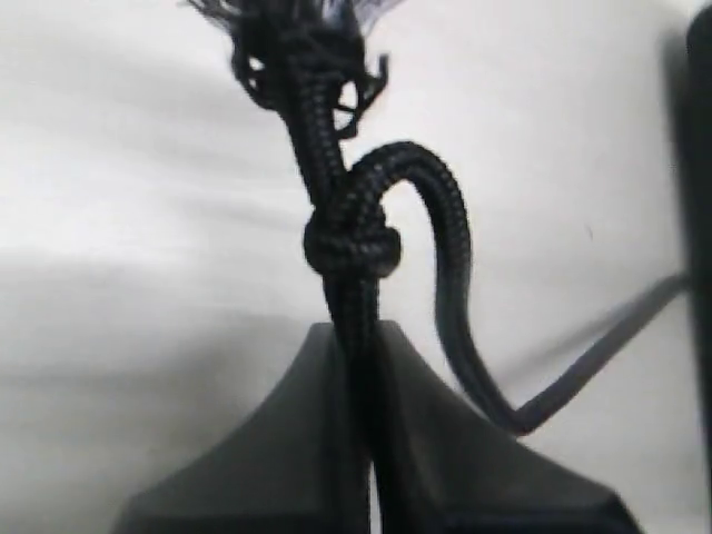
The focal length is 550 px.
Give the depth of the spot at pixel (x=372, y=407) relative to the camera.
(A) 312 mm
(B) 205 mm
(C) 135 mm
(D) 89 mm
D
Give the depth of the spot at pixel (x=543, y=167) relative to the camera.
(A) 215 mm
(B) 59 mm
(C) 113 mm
A
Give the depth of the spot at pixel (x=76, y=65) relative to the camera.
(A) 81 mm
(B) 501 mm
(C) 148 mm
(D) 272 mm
C
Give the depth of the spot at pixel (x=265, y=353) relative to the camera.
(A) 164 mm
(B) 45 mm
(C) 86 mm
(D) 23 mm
A
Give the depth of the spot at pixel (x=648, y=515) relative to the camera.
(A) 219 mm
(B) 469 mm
A
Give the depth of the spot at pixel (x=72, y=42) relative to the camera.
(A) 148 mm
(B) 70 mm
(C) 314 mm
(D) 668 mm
A
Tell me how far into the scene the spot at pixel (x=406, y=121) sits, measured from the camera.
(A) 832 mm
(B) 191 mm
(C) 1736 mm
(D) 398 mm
B
